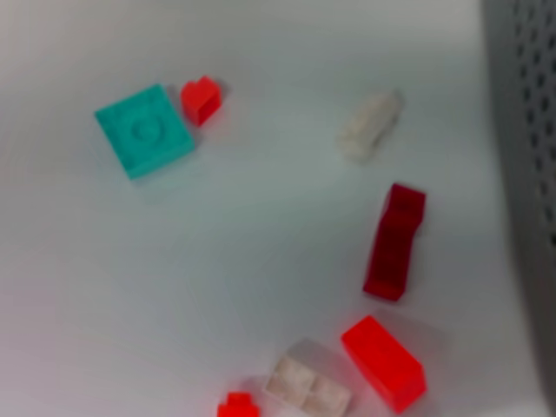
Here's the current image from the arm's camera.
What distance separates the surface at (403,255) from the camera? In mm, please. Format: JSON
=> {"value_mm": 222}
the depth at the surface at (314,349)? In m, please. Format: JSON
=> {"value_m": 0.217}
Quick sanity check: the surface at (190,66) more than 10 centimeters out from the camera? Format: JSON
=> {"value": true}
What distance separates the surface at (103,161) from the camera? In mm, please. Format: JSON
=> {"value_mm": 235}
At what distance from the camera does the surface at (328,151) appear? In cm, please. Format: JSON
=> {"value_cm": 24.4}
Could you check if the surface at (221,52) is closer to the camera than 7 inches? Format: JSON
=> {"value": false}
